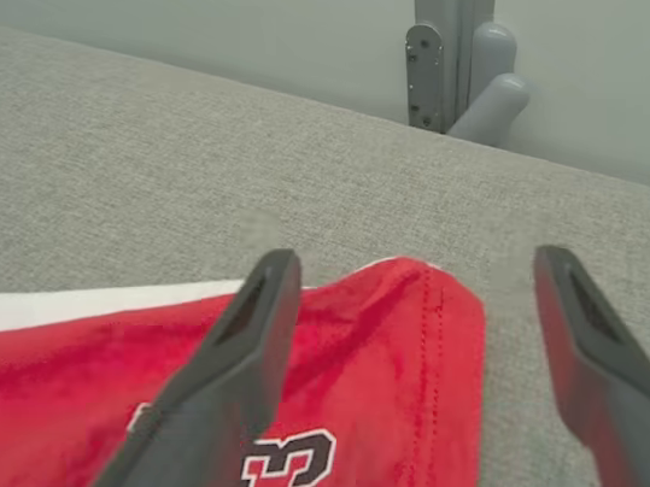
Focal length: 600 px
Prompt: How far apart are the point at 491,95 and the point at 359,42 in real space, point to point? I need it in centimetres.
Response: 14.0 cm

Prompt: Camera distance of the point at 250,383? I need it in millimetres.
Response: 83 mm

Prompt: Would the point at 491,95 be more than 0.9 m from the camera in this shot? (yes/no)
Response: No

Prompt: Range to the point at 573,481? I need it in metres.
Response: 0.161 m

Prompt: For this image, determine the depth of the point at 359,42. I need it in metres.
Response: 0.578 m

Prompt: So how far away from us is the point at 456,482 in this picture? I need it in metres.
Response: 0.155 m

